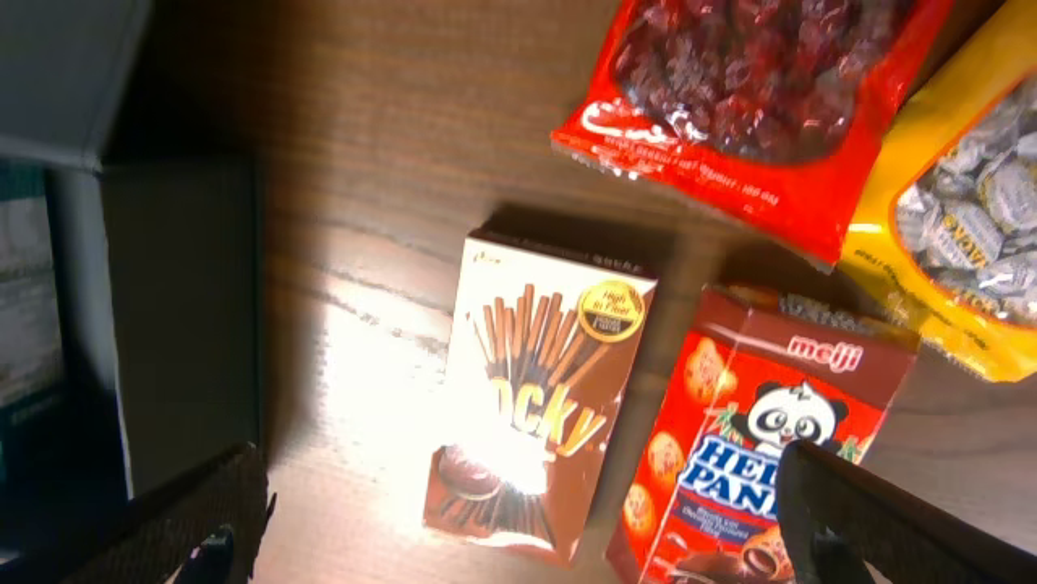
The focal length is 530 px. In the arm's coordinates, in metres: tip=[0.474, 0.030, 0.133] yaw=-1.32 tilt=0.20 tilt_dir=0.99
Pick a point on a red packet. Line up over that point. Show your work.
Red packet: pixel (747, 96)
Where the gripper would land: (556, 296)
Offset right in the picture ≈ 0.062 m
Offset up in the picture ≈ 0.073 m
Picture right, in the arm's axes = (cos(yaw), sin(yaw)) = (cos(-1.32), sin(-1.32)) = (0.248, -0.969)
Picture up, in the arm's axes = (-sin(yaw), cos(yaw)) = (0.969, 0.248)
Move = offset right * picture right + offset up * picture up = 0.062 * (0.248, -0.969) + 0.073 * (0.969, 0.248) = (0.086, -0.042) m
Goal = tip + move = (0.474, 0.030) + (0.086, -0.042) = (0.560, -0.012) m
Length of the move = sqrt(0.086^2 + (-0.042)^2) = 0.096 m
Lined up already (within 0.02 m)? 0.096 >= 0.02, so no
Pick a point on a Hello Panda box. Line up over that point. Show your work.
Hello Panda box: pixel (789, 372)
Where the gripper would land: (556, 296)
Offset right in the picture ≈ 0.085 m
Offset up in the picture ≈ -0.020 m
Picture right, in the arm's axes = (cos(yaw), sin(yaw)) = (cos(-1.32), sin(-1.32)) = (0.248, -0.969)
Picture up, in the arm's axes = (-sin(yaw), cos(yaw)) = (0.969, 0.248)
Move = offset right * picture right + offset up * picture up = 0.085 * (0.248, -0.969) + (-0.020) * (0.969, 0.248) = (0.002, -0.087) m
Goal = tip + move = (0.474, 0.030) + (0.002, -0.087) = (0.476, -0.057) m
Length of the move = sqrt(0.002^2 + (-0.087)^2) = 0.087 m
Lined up already (within 0.02 m)? 0.087 >= 0.02, so no
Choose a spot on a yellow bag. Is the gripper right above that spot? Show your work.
Yellow bag: pixel (942, 240)
Where the gripper would land: (556, 296)
Offset right in the picture ≈ 0.132 m
Offset up in the picture ≈ 0.027 m
Picture right, in the arm's axes = (cos(yaw), sin(yaw)) = (cos(-1.32), sin(-1.32)) = (0.248, -0.969)
Picture up, in the arm's axes = (-sin(yaw), cos(yaw)) = (0.969, 0.248)
Move = offset right * picture right + offset up * picture up = 0.132 * (0.248, -0.969) + 0.027 * (0.969, 0.248) = (0.059, -0.121) m
Goal = tip + move = (0.474, 0.030) + (0.059, -0.121) = (0.533, -0.091) m
Length of the move = sqrt(0.059^2 + (-0.121)^2) = 0.135 m
Lined up (within 0.02 m)? 0.135 >= 0.02, so no
